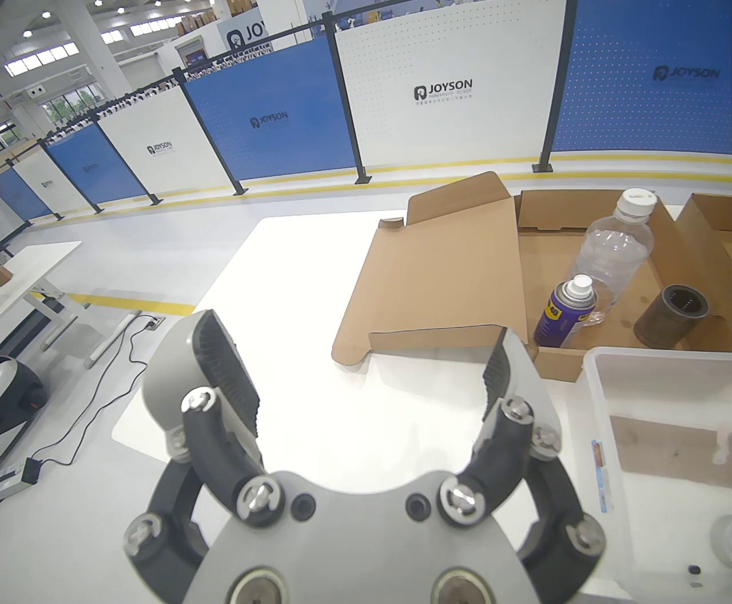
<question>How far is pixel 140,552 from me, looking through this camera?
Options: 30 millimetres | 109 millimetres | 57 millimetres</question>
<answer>57 millimetres</answer>
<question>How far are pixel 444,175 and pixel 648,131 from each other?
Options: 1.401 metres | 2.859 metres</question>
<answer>1.401 metres</answer>
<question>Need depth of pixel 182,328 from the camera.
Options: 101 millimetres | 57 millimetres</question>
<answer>101 millimetres</answer>
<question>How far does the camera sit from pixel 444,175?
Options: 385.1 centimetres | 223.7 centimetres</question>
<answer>223.7 centimetres</answer>
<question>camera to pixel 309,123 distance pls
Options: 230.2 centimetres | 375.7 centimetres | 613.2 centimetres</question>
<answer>230.2 centimetres</answer>
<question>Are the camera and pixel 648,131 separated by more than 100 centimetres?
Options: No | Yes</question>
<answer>Yes</answer>
